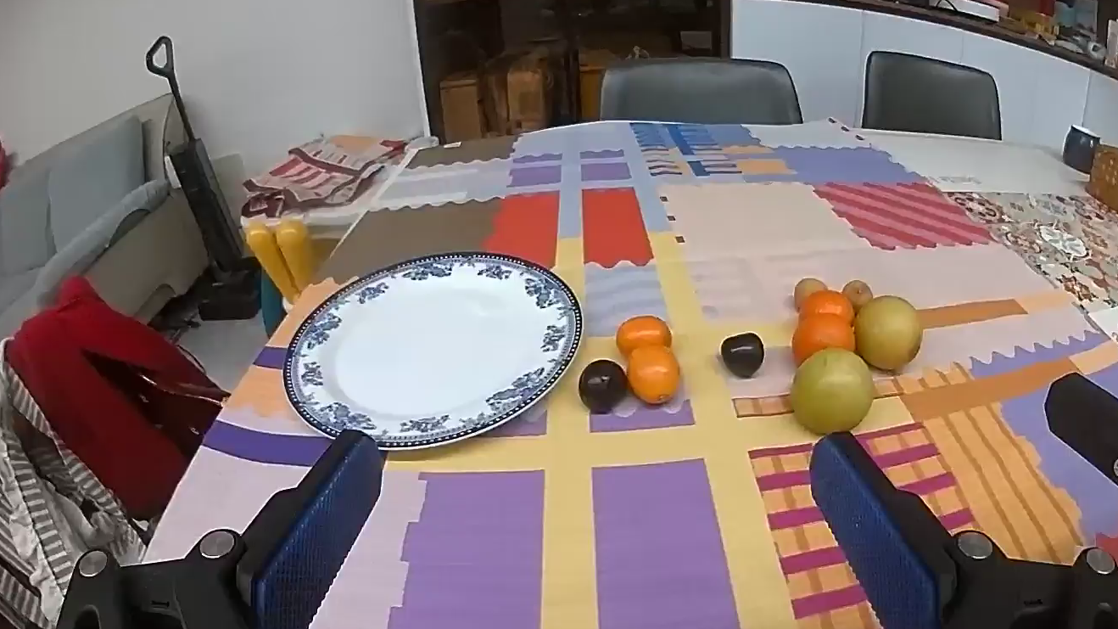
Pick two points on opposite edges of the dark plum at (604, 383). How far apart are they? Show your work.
Actual size ≈ 3.1 cm
Endpoints: (583, 404), (621, 368)
Apparent size = √((621 − 583)² + (404 − 368)²) = 52 px
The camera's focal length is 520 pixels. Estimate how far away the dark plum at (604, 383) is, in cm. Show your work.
Depth = focal length × actual size ÷ apparent size = 520 × 3.1 ÷ 52 = 31.0 cm
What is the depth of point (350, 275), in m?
0.453
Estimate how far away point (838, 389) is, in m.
0.258
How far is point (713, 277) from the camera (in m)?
0.423
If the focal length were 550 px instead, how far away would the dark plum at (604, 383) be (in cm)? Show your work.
Depth = focal length × actual size ÷ apparent size = 550 × 3.1 ÷ 52 = 32.8 cm
